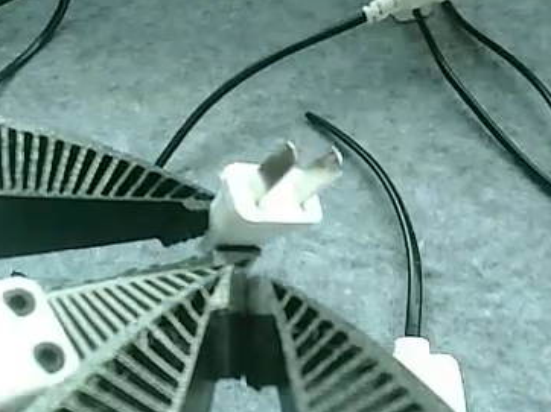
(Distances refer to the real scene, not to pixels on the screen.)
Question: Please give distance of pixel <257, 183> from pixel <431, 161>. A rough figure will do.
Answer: 16 centimetres.

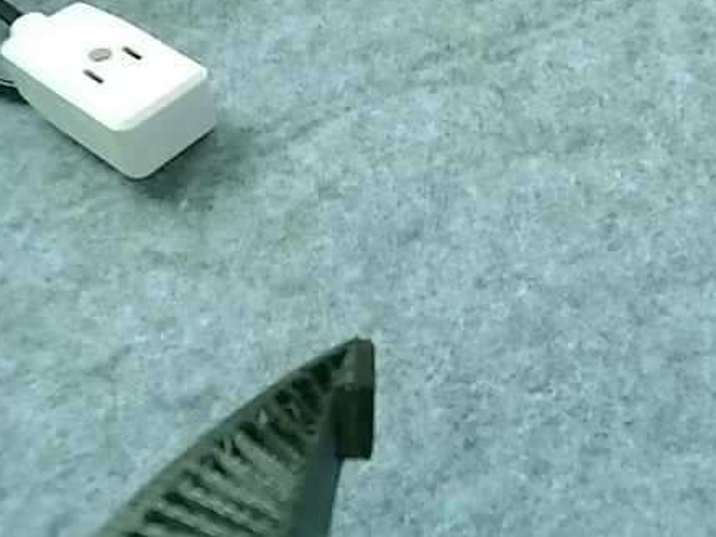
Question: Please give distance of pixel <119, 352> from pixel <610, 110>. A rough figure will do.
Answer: 14 centimetres.

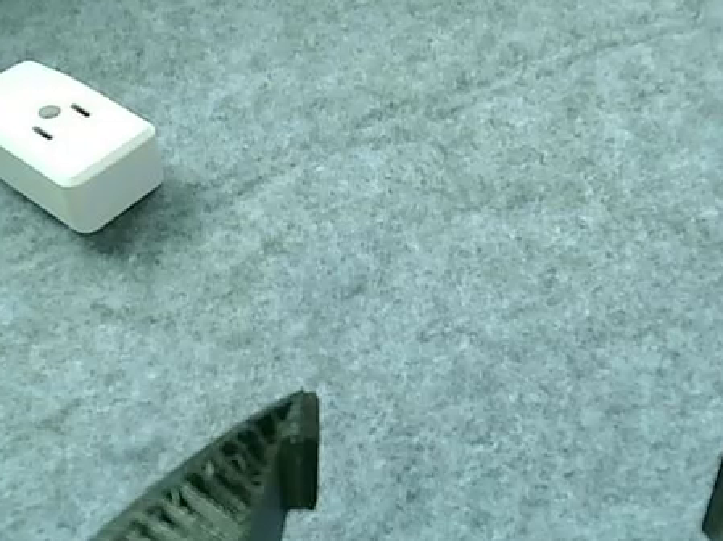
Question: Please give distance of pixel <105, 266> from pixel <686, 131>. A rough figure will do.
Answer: 16 centimetres.

